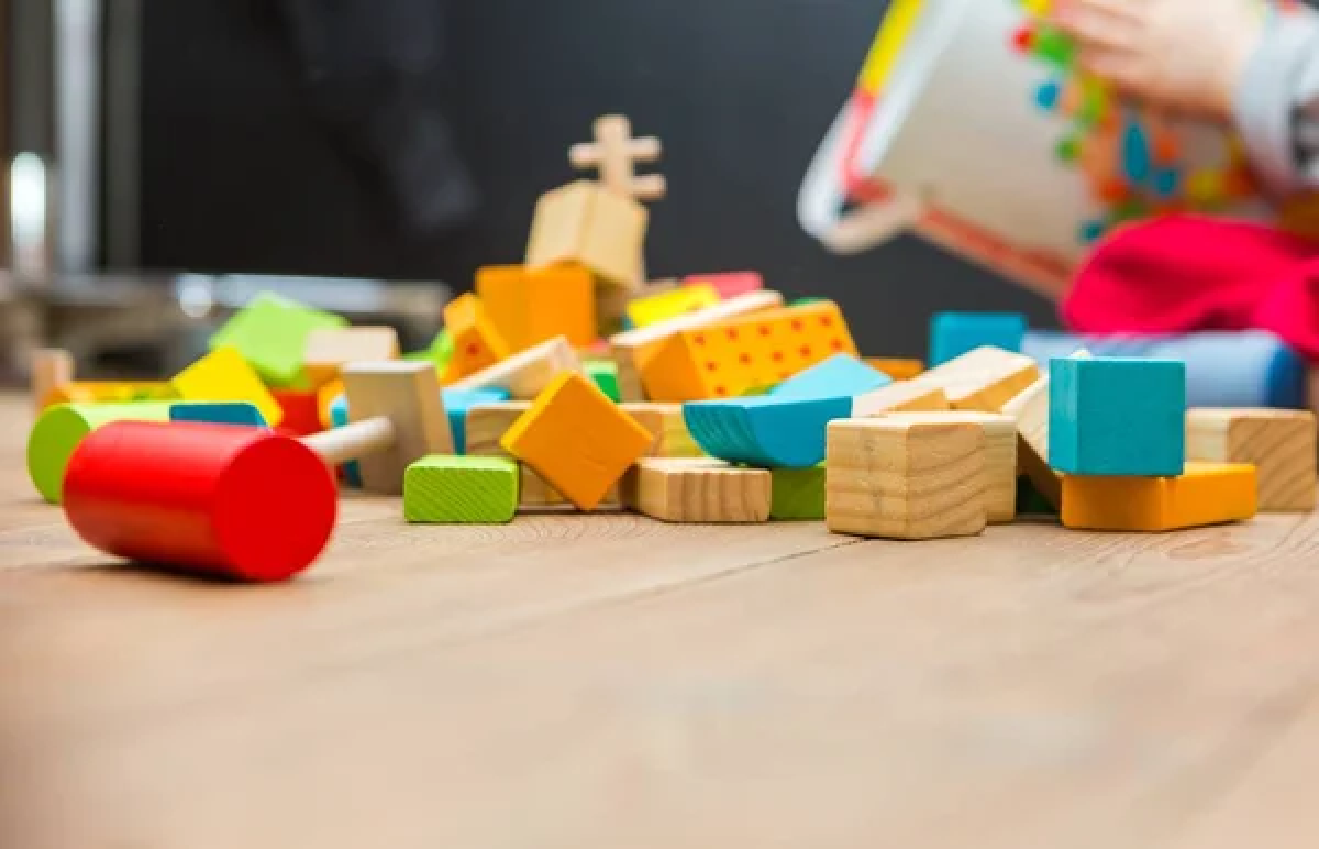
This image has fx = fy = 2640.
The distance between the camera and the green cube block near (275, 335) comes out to 831 mm.
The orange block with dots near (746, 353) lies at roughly 714 mm from the camera.
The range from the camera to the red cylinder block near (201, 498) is 514 mm.
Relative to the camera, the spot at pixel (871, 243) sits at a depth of 1142 mm.
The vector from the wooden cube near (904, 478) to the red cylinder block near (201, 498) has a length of 169 mm.
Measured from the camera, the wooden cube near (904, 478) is 601 mm away.
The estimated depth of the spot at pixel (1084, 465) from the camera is 614 mm.
